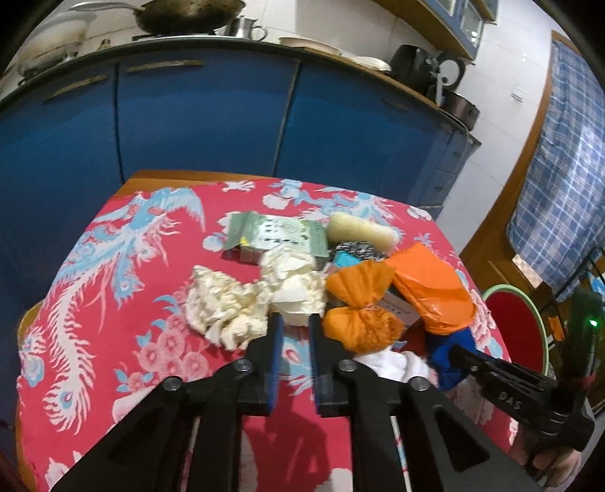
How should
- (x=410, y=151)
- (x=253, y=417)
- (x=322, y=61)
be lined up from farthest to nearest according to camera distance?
(x=410, y=151) → (x=322, y=61) → (x=253, y=417)

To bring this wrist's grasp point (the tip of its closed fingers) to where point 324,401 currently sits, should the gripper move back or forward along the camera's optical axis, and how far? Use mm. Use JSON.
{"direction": "back", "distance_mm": 63}

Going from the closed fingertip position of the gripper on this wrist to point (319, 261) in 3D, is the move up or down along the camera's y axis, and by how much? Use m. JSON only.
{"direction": "up", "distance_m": 0.032}

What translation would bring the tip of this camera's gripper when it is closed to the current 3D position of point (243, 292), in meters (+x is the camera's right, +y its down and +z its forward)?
(-0.038, -0.011, 0.029)

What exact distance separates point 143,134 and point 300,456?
1.797 feet

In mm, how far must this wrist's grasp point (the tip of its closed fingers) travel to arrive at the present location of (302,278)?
39

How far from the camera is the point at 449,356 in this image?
0.557 ft

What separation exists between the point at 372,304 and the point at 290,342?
0.073 metres

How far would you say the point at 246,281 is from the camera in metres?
0.217

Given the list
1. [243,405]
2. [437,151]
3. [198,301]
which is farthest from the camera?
[437,151]

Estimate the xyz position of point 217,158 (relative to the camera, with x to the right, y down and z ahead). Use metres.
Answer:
(-0.184, -0.231, 0.481)

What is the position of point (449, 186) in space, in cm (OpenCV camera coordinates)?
(94.1, -45.2, 117.3)

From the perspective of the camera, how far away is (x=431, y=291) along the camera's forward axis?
0.531ft

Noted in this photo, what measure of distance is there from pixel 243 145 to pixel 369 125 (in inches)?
15.26

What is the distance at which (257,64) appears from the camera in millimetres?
355

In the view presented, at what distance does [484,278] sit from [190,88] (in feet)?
5.531

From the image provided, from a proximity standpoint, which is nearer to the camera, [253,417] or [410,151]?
[253,417]

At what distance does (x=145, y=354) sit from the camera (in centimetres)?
14.3

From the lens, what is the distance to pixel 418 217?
1.316 ft

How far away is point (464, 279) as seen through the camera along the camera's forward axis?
29.8cm

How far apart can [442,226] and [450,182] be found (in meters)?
0.326

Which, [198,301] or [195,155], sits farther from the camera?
[195,155]

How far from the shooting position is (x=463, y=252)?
125.0 centimetres

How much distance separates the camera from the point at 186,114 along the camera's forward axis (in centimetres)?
36.8

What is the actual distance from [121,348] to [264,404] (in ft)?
0.504

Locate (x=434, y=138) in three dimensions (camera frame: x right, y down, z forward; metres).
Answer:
(0.586, -0.516, 0.776)

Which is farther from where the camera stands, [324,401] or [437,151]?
[437,151]
